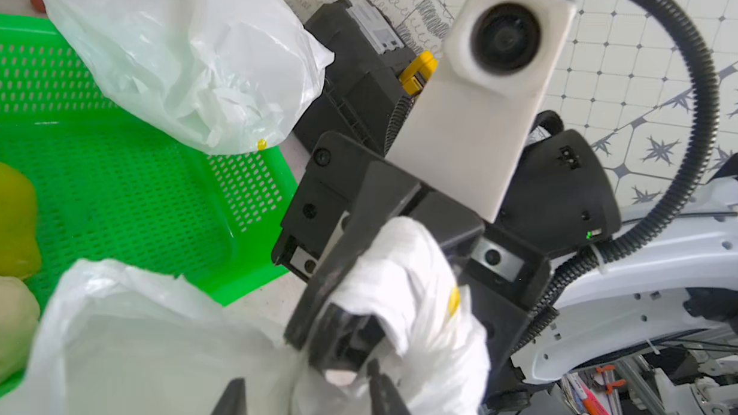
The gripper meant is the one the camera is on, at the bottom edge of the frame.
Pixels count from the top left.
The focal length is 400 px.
Determine the lateral and vertical displacement of the end effector required to align it with the plain white bag @ <188, 37> in the gripper's frame.
left 12.2 cm; up 1.7 cm
How far ahead of your fingertips is the green basket @ <160, 206>, counting only the way the gripper faces?
approximately 30.8 cm
Project the fingertip-to-plain white bag @ <188, 37> vector onto the approach axis: how long is it?
approximately 35.7 cm
Estimate the left/right move needed to align the gripper with the green basket @ <160, 206>.
left 16.0 cm
